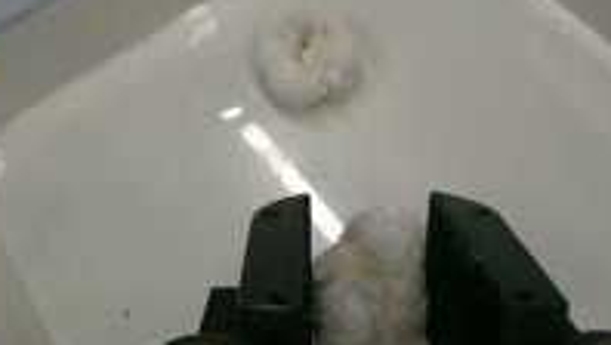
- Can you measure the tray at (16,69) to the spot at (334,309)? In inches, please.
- roughly 3.8 in
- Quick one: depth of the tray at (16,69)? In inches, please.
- It's roughly 5.9 in from the lens.
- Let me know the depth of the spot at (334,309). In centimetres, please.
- 9.3 cm or so.
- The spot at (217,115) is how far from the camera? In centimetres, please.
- Looks like 14.7 cm.
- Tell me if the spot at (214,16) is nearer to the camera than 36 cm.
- Yes.
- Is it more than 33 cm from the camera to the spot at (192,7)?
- No.
